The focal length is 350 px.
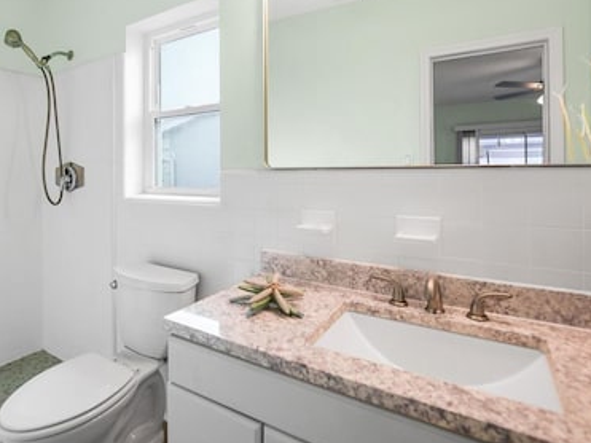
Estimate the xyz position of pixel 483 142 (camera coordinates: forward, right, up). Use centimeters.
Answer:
(105, 48, 23)

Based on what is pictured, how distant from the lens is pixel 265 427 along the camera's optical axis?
83cm

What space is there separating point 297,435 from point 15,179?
2107 millimetres

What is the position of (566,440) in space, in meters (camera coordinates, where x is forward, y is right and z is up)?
(0.62, 0.36, -0.29)

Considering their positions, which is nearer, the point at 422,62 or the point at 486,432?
the point at 486,432

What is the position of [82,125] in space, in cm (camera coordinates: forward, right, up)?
(175, -122, 54)

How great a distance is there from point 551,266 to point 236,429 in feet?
2.83

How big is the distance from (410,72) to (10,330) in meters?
2.46

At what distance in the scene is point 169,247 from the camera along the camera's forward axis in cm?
156

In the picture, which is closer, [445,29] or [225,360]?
[225,360]

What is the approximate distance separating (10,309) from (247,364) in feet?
6.36

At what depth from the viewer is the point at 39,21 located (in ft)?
5.99

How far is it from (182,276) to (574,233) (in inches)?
48.3

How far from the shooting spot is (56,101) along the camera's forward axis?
1806mm

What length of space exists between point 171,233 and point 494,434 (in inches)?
50.2

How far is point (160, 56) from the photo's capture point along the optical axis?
1716 mm

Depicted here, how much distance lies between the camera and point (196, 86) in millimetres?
1631

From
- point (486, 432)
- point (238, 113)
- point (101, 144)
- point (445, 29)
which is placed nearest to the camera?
point (486, 432)

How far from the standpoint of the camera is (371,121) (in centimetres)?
114

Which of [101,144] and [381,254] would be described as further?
[101,144]

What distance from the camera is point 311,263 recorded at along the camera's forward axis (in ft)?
4.10

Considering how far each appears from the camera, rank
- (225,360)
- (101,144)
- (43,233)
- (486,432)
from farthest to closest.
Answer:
1. (43,233)
2. (101,144)
3. (225,360)
4. (486,432)

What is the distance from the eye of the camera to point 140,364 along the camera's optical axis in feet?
4.74
